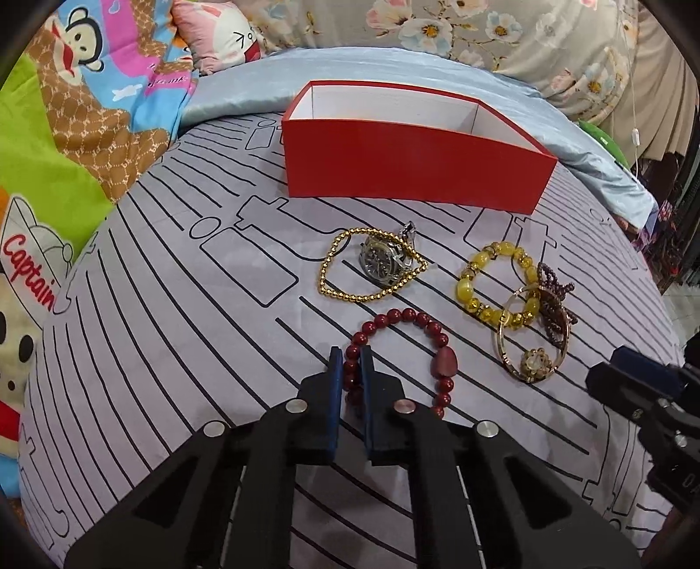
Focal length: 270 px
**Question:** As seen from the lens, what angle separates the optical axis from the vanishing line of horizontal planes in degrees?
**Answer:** 54

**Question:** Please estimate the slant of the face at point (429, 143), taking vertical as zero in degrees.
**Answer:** 1

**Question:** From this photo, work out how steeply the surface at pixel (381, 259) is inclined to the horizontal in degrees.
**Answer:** 64

